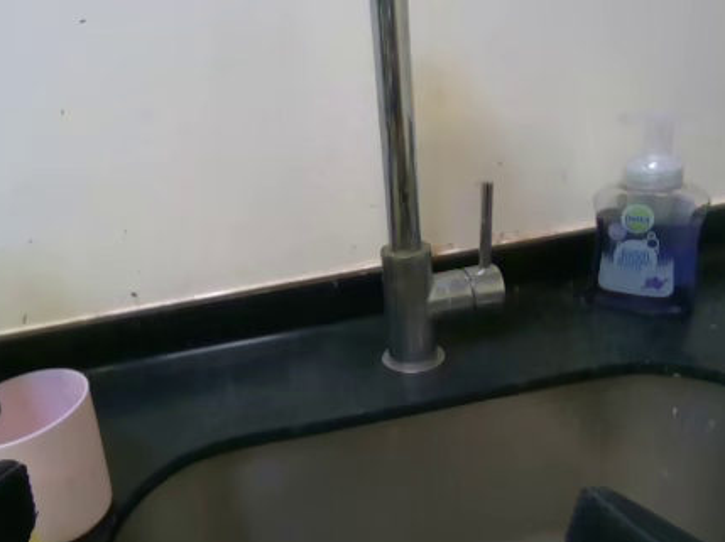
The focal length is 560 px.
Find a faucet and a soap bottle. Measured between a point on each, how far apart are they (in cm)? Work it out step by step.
Faucet: pixel (425, 294), depth: about 42.6 cm
Soap bottle: pixel (649, 208), depth: about 45.8 cm
Offset in the image plane: about 20.8 cm
Depth offset = 45.8 - 42.6 = 3.2 cm
Distance = sqrt(offset in the image plane^2 + depth offset^2) = sqrt(20.8^2 + 3.2^2) = 21.0 cm
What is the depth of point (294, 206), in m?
0.502
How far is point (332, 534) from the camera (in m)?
0.404
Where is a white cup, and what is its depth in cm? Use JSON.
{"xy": [41, 436], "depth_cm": 29.5}
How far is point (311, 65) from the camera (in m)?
0.458
